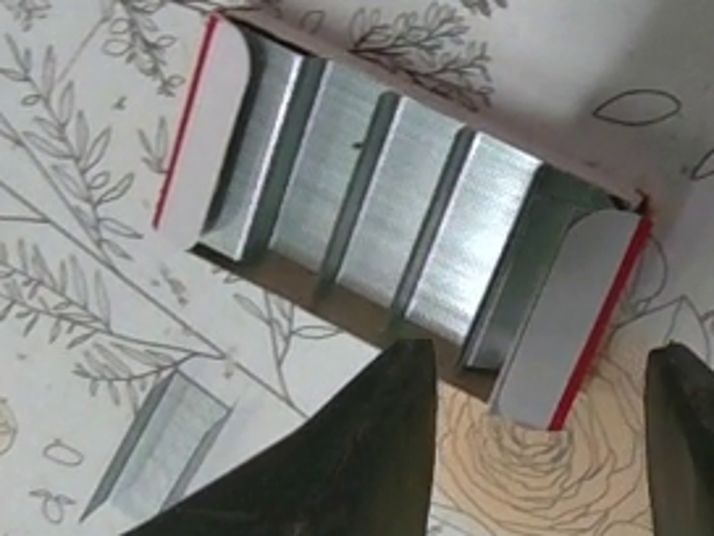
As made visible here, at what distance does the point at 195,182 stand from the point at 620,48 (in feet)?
0.225

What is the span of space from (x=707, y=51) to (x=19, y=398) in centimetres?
14.6

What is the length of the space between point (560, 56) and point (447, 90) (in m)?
0.019

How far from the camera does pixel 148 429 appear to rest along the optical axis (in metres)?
0.218

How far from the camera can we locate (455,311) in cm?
17.8

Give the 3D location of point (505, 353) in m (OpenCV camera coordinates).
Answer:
(0.023, 0.013, 0.174)

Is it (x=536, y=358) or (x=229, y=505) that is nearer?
(x=229, y=505)

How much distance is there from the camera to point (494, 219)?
169 millimetres

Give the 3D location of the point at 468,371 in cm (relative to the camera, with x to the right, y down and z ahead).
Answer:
(1.8, 1.6, 17.8)

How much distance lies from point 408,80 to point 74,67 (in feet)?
0.197

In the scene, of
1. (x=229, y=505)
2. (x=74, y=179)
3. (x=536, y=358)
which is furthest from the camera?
(x=74, y=179)

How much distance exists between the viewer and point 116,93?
0.641 feet

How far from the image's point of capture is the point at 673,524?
0.373ft

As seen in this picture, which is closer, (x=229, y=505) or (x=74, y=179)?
(x=229, y=505)

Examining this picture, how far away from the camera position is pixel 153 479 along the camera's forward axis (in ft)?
0.727

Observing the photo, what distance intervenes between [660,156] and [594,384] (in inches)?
1.54

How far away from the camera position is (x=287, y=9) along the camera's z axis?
0.578 ft

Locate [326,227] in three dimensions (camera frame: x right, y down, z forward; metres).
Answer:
(-0.004, -0.007, 0.184)

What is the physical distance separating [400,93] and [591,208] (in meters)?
0.033

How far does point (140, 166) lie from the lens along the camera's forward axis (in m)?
0.199

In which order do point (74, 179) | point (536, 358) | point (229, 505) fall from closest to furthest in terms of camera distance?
point (229, 505), point (536, 358), point (74, 179)

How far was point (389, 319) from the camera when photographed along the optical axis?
18.3cm

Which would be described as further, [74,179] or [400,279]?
[74,179]
